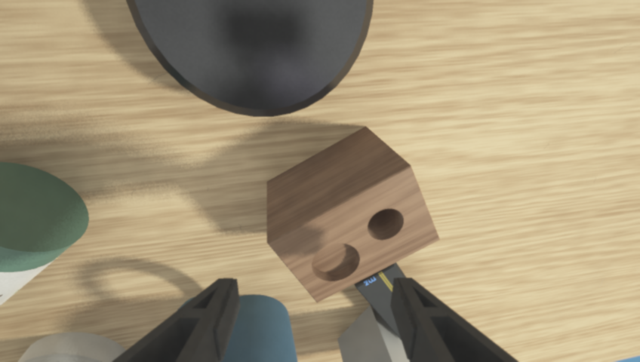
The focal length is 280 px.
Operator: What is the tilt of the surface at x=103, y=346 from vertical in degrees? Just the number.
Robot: 0
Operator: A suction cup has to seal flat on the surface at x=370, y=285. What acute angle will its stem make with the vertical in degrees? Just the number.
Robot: 1
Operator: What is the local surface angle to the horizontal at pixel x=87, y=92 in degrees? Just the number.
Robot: 0
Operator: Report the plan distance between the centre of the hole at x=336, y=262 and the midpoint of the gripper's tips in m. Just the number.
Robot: 0.016
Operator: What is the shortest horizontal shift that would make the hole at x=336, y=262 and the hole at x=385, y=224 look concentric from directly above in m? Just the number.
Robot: 0.028
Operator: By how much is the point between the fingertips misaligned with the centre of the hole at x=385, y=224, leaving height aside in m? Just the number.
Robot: 0.035
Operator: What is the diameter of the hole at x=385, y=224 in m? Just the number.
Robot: 0.016
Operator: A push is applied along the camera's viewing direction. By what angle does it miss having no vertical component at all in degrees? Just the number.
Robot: 62
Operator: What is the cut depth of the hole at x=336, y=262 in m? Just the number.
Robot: 0.006
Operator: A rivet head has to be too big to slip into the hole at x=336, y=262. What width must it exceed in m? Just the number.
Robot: 0.022
